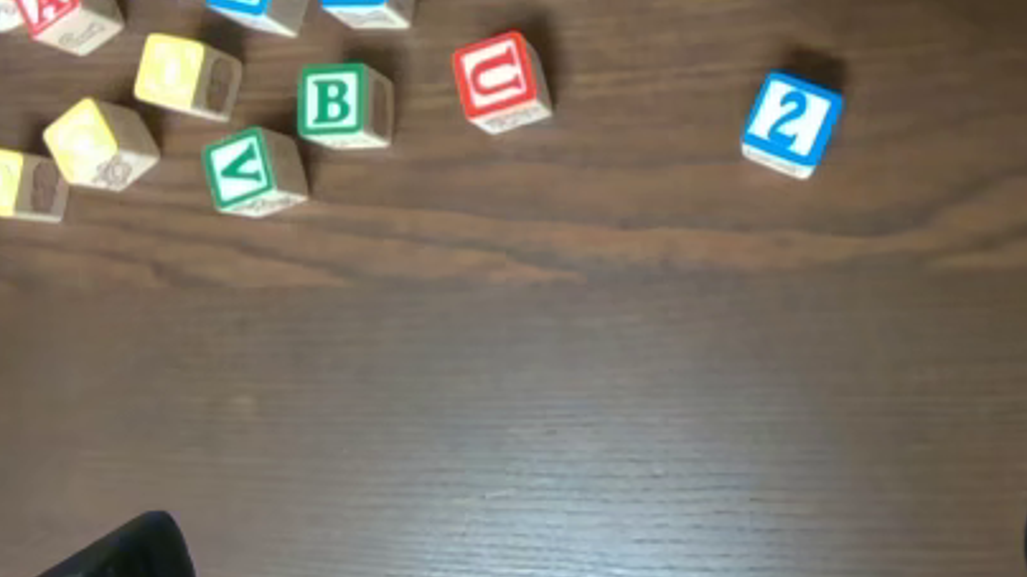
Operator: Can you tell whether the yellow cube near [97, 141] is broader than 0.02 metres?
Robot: yep
